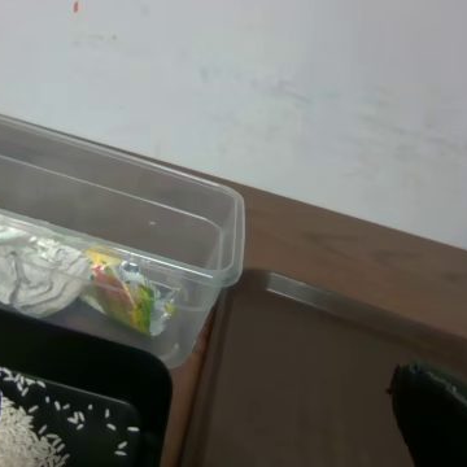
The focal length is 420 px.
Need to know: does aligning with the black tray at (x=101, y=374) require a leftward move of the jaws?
Yes.
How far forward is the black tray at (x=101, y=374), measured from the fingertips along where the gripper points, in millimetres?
Approximately 127 millimetres.
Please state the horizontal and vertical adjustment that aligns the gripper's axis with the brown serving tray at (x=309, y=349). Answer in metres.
Right by 0.10 metres; down by 0.18 metres.
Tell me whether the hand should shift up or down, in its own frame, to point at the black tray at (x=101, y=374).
Down.
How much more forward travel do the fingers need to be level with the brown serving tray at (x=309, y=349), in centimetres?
Approximately 21 centimetres.
